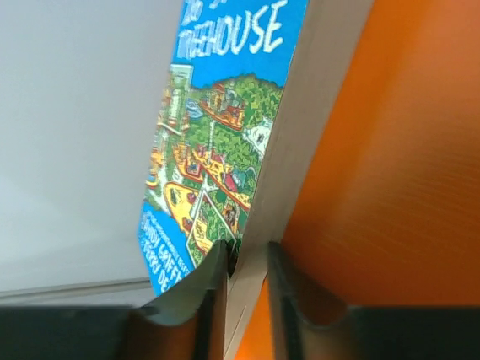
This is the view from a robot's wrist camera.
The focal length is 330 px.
1. sideways offset the bright blue book seen at (x=234, y=45) vs gripper
I need it in millimeters.
5 to the left
2. Distance of the bright blue book seen at (x=234, y=45) from the lens? I need it in millimeters. Number only.
141
